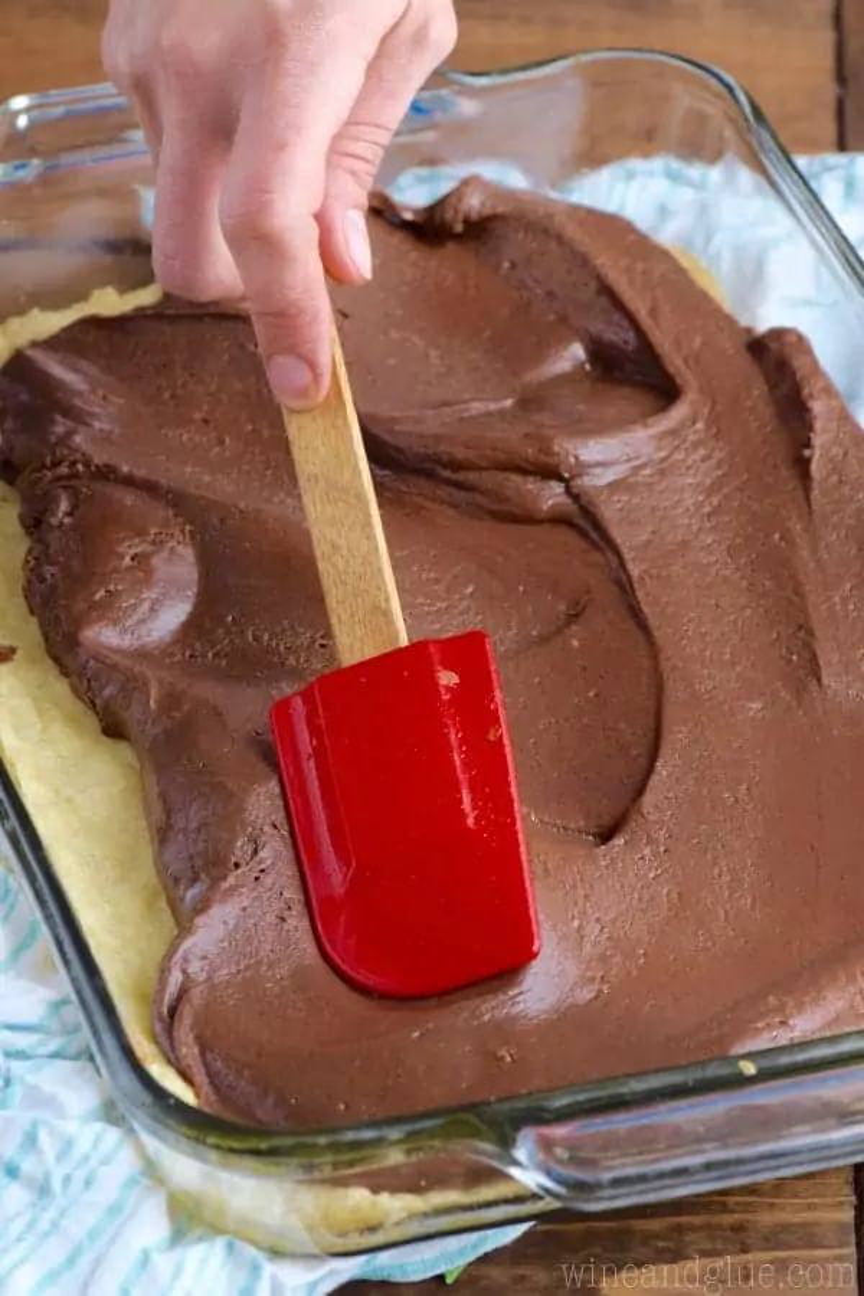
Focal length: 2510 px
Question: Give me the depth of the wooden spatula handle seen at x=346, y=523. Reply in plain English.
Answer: As far as I can tell, the wooden spatula handle seen at x=346, y=523 is 0.623 m from the camera.

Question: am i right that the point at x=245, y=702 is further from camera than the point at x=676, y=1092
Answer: yes

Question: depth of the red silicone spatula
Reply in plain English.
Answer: The camera sees the red silicone spatula at a depth of 0.594 m.

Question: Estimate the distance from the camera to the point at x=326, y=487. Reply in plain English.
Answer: The point at x=326, y=487 lies at roughly 0.624 m from the camera.

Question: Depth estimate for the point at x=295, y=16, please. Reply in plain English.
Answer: The point at x=295, y=16 lies at roughly 0.592 m from the camera.

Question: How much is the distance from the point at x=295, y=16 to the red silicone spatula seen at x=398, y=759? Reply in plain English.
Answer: As the crow flies, the point at x=295, y=16 to the red silicone spatula seen at x=398, y=759 is 0.177 m.

